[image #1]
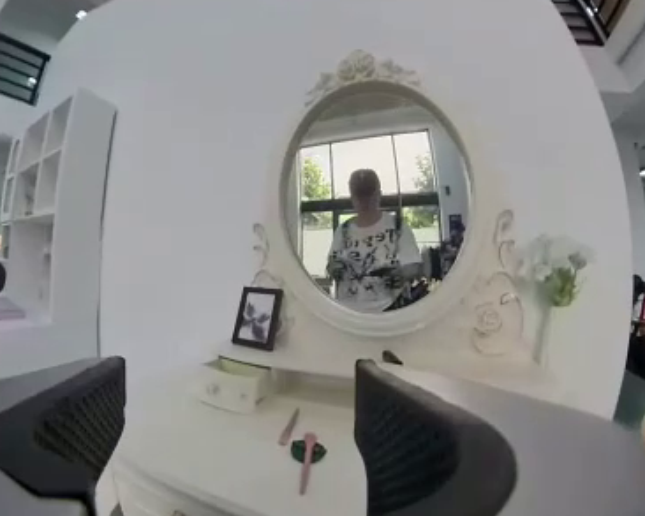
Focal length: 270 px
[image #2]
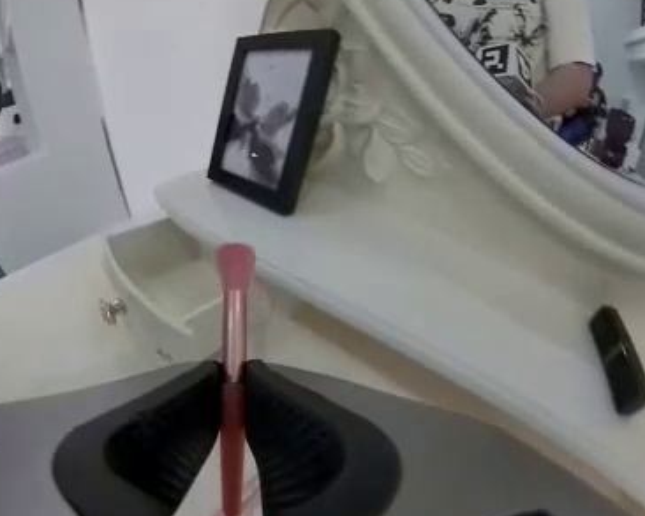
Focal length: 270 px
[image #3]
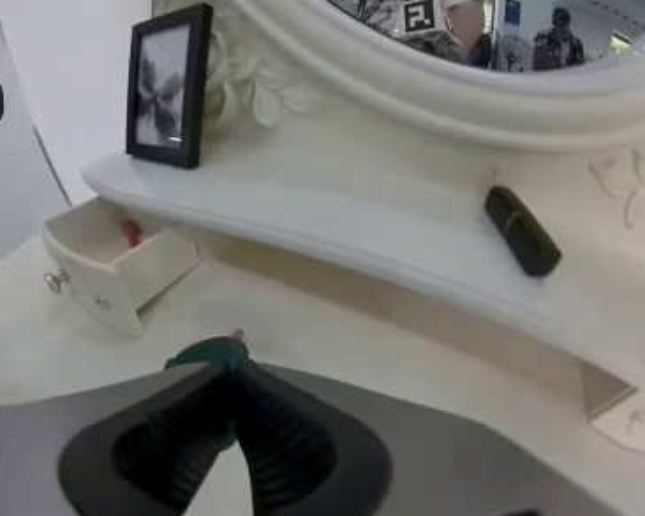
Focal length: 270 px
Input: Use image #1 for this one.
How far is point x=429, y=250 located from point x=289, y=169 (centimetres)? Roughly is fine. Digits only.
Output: 42
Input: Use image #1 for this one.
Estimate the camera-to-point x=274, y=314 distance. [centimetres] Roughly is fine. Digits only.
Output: 67
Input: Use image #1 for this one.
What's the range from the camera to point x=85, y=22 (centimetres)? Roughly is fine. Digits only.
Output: 130
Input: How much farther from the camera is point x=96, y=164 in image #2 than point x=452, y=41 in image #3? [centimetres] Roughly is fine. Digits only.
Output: 57
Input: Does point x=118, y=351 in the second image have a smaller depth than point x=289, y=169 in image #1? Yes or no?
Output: yes
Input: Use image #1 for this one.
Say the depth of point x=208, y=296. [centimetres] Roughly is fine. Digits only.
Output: 82
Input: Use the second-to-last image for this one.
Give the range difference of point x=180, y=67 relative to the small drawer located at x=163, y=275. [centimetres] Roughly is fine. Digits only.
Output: 10
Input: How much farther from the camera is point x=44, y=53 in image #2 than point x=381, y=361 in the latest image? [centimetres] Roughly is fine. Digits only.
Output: 17
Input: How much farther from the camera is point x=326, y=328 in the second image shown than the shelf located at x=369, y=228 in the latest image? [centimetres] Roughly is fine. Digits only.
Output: 8
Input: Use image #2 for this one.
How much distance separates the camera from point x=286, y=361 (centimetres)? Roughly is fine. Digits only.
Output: 23
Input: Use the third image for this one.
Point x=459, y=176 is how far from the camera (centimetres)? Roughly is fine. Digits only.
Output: 22
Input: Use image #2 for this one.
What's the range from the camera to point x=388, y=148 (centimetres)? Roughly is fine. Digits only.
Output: 23
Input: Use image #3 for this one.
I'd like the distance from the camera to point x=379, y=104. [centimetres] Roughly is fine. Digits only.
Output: 20
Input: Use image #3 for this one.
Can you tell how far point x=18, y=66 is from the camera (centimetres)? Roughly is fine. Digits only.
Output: 35
